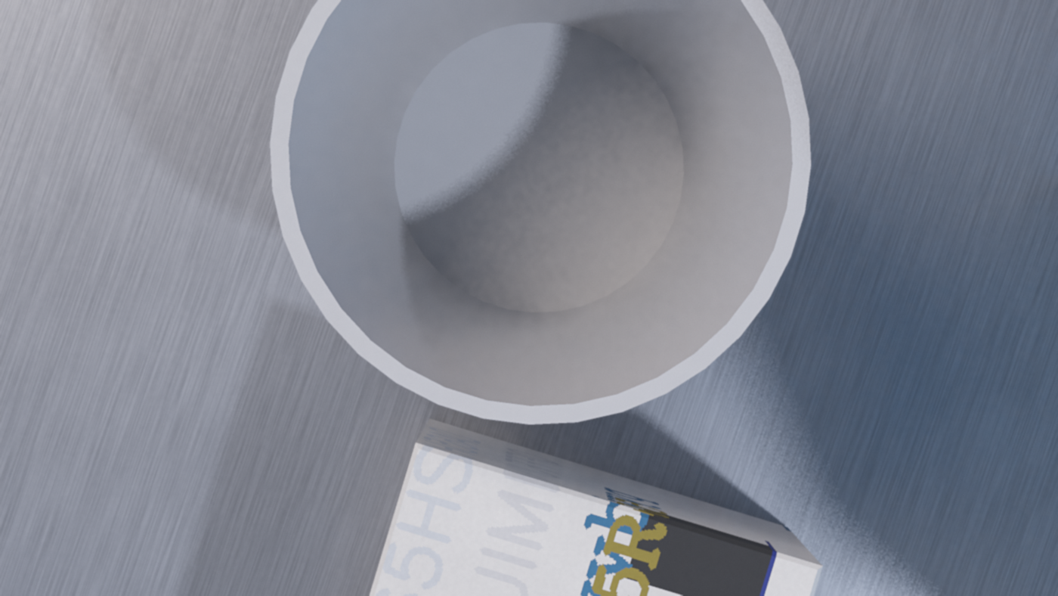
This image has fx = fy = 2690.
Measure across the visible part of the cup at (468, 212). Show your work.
Actual span ≈ 8.7 cm
Endpoints: (277, 212), (804, 212)
Span in the image = 804 - 277 = 527 px
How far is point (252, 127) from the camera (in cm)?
52.6
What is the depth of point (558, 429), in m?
0.53
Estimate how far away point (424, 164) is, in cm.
52.2
